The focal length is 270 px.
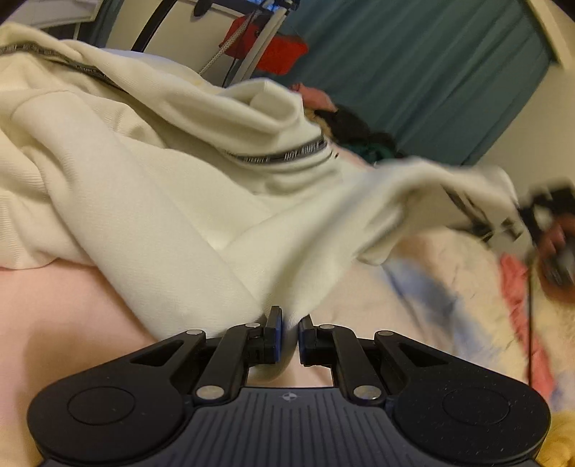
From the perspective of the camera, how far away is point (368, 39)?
1127 millimetres

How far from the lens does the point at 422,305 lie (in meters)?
0.364

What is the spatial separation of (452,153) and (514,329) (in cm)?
147.8

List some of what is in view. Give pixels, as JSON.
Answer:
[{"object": "dark lettered band", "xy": [280, 157]}, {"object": "pink bedsheet", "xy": [54, 323]}, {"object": "cream garment", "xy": [201, 201]}]

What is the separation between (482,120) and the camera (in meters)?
1.416

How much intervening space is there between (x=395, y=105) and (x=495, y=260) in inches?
44.28

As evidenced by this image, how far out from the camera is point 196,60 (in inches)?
47.21

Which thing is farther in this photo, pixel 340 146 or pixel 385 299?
pixel 340 146

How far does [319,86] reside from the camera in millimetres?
1356

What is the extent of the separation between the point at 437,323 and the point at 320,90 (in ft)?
4.831

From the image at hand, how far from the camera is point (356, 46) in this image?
1.168 metres

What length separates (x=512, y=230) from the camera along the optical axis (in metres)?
1.289

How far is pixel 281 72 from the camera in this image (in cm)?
99.6

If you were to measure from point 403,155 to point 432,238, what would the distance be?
1.324 meters

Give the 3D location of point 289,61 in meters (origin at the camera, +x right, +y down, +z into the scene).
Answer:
(-0.001, -0.828, 0.961)

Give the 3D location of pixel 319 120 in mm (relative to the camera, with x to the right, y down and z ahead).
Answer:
(144, -624, 1172)

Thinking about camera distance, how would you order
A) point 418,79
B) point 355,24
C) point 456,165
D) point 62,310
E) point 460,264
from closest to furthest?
1. point 62,310
2. point 460,264
3. point 355,24
4. point 418,79
5. point 456,165

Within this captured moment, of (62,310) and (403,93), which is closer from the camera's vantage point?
(62,310)
